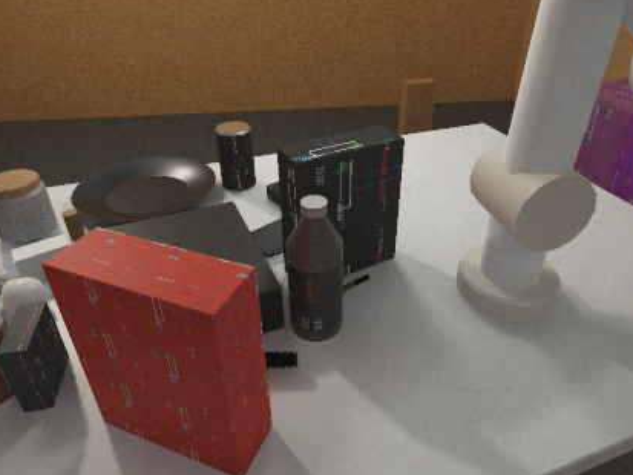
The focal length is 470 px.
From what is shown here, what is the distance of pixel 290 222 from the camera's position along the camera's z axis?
2.076 ft

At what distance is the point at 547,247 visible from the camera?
556mm

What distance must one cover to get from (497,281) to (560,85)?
0.863 ft

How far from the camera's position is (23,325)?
505 millimetres

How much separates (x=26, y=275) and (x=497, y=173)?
2.142 ft

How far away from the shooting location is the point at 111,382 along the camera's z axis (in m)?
0.454

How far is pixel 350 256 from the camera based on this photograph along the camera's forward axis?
0.681m

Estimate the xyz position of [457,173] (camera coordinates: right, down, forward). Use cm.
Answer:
(29.6, -13.3, 96.6)

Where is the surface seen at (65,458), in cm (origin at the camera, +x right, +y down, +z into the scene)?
(-24.1, 21.3, 47.8)

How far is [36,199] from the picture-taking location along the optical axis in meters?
0.762

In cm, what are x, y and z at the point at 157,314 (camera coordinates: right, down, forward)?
(-11.9, 5.8, 36.5)

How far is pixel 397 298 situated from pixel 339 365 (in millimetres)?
143

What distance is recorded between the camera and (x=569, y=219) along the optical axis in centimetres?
53.8

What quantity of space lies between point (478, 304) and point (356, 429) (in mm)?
242

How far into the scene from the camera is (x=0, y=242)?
788 millimetres

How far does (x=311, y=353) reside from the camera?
0.578 meters
